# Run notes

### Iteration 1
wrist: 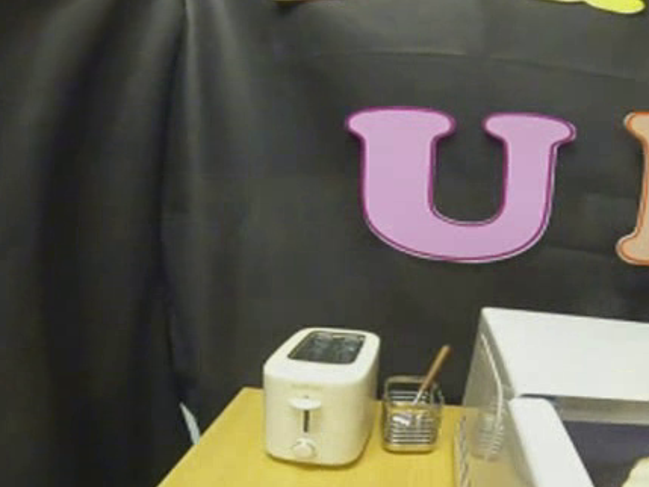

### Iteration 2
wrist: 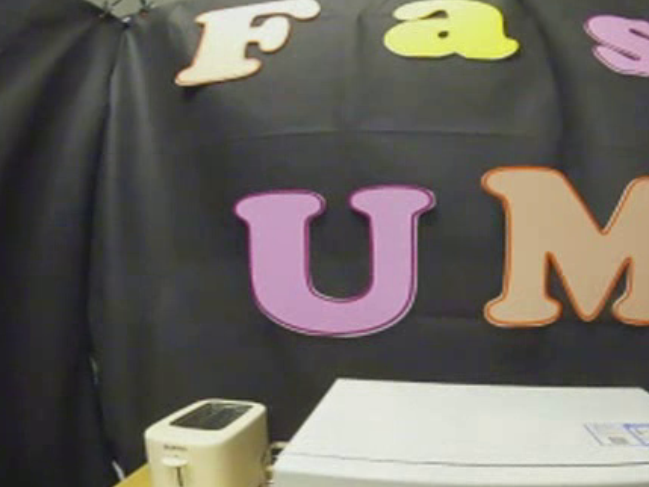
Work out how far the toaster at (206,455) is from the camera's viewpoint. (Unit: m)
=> 0.518 m
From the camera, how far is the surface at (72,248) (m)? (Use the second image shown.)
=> 0.818 m
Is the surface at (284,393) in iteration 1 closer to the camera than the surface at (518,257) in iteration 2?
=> yes
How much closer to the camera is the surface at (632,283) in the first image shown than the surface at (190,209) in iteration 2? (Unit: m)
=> 0.236 m
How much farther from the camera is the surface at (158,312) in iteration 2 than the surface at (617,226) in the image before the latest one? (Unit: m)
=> 0.204 m
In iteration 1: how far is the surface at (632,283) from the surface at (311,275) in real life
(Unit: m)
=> 0.495 m
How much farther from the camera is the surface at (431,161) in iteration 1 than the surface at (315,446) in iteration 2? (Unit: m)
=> 0.331 m
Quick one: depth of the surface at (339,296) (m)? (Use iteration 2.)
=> 0.739 m
